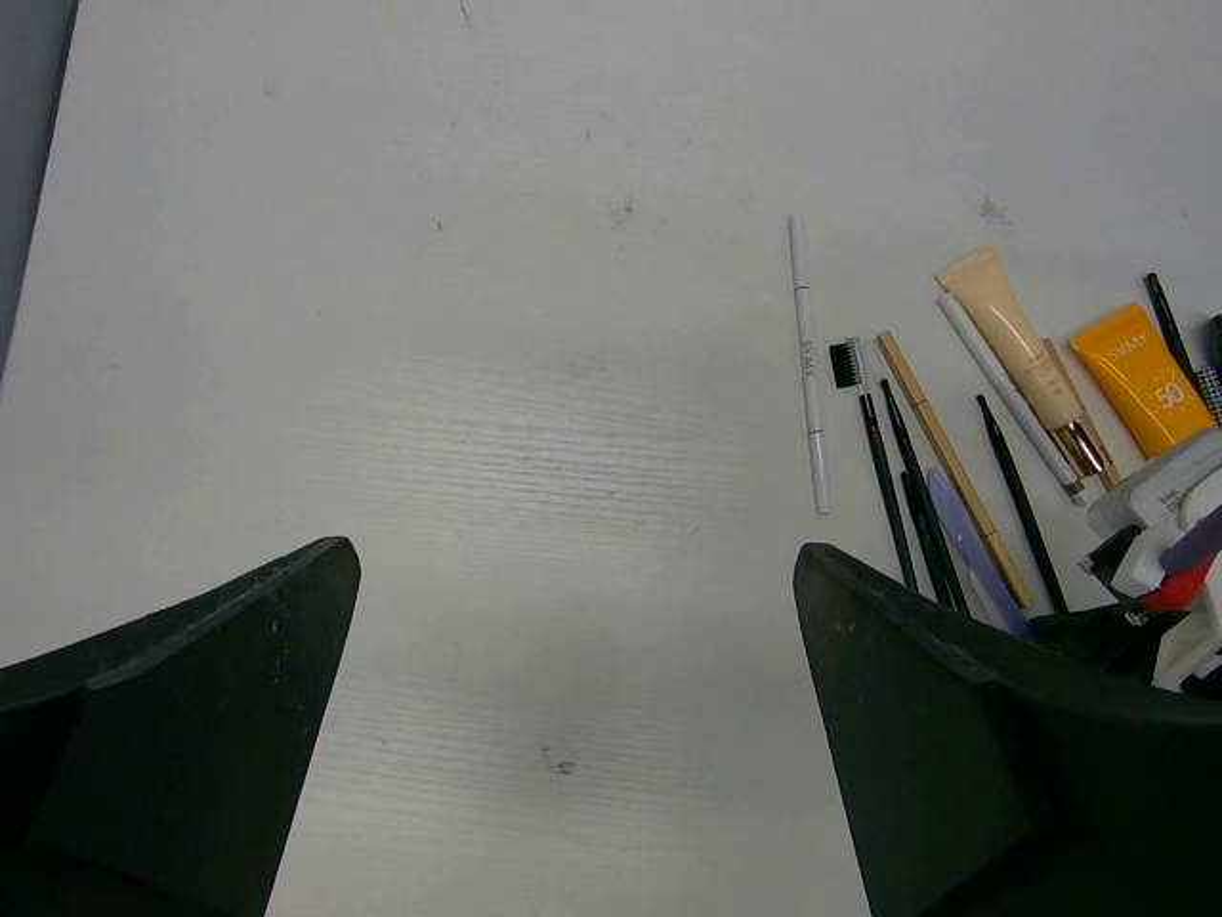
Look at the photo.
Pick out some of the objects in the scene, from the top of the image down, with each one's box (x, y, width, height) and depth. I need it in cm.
white pen: [789, 214, 42, 300]; 38.0 cm
beige foundation tube: [936, 246, 173, 230]; 37.5 cm
black makeup pencil: [1144, 273, 57, 121]; 38.5 cm
white pen: [938, 294, 150, 210]; 37.8 cm
orange sunscreen tube: [1071, 304, 143, 154]; 36.9 cm
gold pencil: [878, 332, 155, 276]; 36.8 cm
black makeup pencil: [880, 380, 90, 235]; 36.3 cm
black makeup pencil: [978, 395, 91, 218]; 36.7 cm
black makeup pencil: [901, 470, 48, 136]; 36.6 cm

